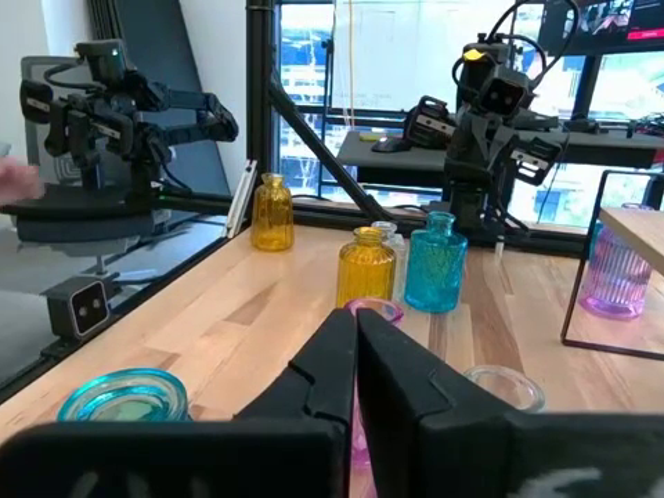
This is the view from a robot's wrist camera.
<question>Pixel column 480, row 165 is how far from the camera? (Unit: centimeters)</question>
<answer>Approximately 51.9 centimeters.</answer>
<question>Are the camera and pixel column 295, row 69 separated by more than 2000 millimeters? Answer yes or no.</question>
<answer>yes</answer>
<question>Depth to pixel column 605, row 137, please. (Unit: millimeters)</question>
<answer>The camera is 1096 millimeters from pixel column 605, row 137.</answer>
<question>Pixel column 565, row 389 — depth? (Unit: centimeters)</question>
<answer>40.2 centimeters or so.</answer>
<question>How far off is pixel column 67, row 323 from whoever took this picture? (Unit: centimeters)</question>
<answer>Maybe 40.1 centimeters.</answer>
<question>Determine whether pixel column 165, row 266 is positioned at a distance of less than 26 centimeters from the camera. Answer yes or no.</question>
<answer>no</answer>
